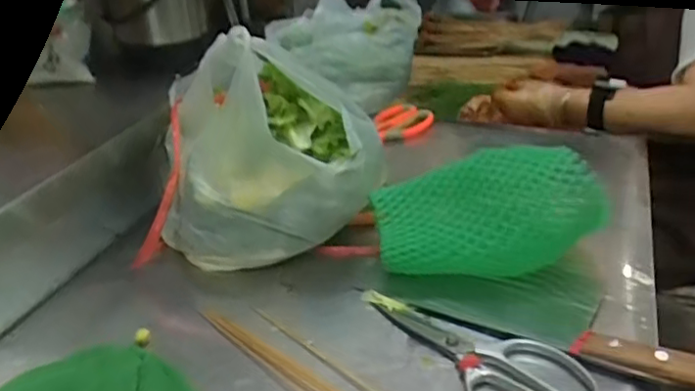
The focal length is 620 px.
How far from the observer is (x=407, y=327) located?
583 millimetres

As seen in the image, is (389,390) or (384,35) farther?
(384,35)

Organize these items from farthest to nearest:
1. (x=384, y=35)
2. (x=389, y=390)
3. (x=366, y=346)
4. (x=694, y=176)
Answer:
(x=384, y=35) → (x=694, y=176) → (x=366, y=346) → (x=389, y=390)

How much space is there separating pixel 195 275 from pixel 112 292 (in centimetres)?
8.9

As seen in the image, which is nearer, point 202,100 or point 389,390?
point 389,390

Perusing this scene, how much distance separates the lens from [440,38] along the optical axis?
67.70 inches

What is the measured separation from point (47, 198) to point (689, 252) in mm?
947

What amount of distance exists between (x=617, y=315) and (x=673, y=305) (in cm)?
55.9

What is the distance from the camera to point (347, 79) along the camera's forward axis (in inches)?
43.46

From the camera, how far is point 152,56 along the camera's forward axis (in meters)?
1.024

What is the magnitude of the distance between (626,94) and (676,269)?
0.350 meters

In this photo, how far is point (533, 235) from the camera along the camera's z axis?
1.929ft

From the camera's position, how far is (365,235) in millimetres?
731

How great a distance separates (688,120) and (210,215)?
2.195 ft

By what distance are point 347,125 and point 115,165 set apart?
0.299m

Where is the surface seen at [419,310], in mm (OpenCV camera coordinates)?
(70, 112, 599)

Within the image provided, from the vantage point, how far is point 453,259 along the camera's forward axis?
597 mm

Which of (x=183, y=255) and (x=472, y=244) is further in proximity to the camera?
(x=183, y=255)

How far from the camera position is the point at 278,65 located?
26.47 inches

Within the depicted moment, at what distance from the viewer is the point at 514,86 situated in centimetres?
106.7

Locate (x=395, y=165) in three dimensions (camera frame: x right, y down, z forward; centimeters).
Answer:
(8.1, -5.0, 103.1)

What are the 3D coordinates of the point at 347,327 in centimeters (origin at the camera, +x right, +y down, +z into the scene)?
(0.0, 12.8, 59.7)

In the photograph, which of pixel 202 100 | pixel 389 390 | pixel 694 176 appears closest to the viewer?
pixel 389 390
